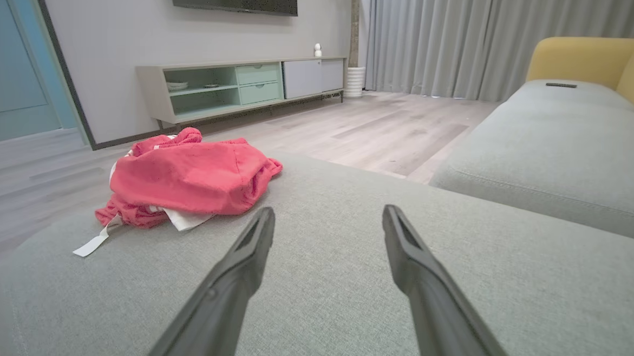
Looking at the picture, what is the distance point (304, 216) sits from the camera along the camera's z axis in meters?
0.330

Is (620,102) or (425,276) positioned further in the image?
(620,102)

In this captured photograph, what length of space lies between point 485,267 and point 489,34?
3790 millimetres

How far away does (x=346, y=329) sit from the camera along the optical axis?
192 mm

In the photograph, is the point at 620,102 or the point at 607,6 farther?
the point at 607,6

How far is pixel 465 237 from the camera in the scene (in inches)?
10.94

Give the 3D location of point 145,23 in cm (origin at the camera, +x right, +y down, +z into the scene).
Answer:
(-120.9, -109.0, 192.0)

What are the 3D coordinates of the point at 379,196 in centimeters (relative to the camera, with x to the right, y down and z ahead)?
(8.8, 2.7, 37.3)

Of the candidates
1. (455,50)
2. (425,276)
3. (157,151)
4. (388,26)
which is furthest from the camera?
(388,26)

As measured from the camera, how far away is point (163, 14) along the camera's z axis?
1985mm

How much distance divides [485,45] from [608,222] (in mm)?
3485

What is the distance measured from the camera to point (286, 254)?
0.885ft

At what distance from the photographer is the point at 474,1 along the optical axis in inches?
119.45

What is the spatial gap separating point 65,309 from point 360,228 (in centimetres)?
30.3

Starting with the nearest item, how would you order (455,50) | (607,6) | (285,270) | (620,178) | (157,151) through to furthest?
(285,270), (157,151), (620,178), (607,6), (455,50)

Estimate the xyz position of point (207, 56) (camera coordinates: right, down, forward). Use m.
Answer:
(-0.923, -1.026, 2.316)

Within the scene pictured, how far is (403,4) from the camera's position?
11.632 feet

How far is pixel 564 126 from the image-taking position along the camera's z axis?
0.715 meters

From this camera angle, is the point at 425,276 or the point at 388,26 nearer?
the point at 425,276

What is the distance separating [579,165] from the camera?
19.71 inches

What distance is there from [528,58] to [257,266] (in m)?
3.911

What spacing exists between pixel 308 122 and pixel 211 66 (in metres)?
0.879

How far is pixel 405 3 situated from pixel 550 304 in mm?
4208
